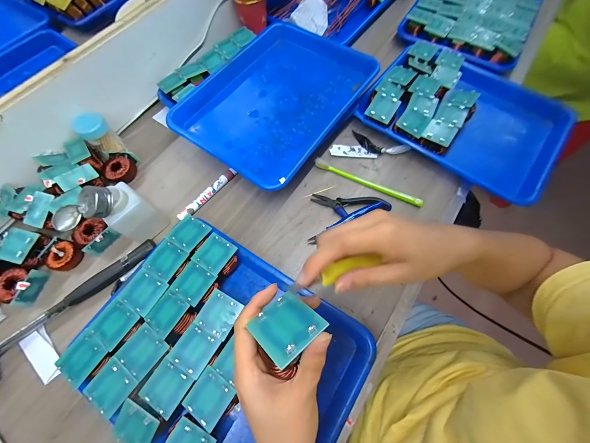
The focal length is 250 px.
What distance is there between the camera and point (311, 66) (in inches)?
19.65

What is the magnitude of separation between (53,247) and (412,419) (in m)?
0.54

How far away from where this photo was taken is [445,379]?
314mm

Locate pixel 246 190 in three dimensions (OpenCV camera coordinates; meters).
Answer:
(-0.084, -0.054, 0.438)

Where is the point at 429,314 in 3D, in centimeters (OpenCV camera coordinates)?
(25.7, 17.8, 48.1)

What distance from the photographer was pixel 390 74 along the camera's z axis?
475 mm

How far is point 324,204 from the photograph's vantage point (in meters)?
0.41

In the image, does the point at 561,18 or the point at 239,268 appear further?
the point at 561,18

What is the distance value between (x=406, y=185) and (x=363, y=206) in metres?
0.10

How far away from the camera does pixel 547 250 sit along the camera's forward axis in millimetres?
297

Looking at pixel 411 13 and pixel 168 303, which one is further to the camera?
pixel 411 13

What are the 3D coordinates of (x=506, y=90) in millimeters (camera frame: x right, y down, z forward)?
(425, -263, 504)

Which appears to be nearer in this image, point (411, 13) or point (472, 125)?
point (472, 125)

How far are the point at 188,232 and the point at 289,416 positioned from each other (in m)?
0.26

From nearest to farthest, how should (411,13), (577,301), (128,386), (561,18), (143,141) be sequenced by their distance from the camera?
(577,301), (128,386), (143,141), (411,13), (561,18)

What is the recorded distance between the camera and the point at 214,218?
41.4cm

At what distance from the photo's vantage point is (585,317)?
222 mm

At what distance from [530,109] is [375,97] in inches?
13.07

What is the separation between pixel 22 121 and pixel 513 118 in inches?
33.65

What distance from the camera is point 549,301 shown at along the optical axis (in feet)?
0.81

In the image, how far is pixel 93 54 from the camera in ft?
1.30

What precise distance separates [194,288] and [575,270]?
1.365 ft

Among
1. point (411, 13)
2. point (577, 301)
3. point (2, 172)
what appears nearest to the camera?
point (577, 301)
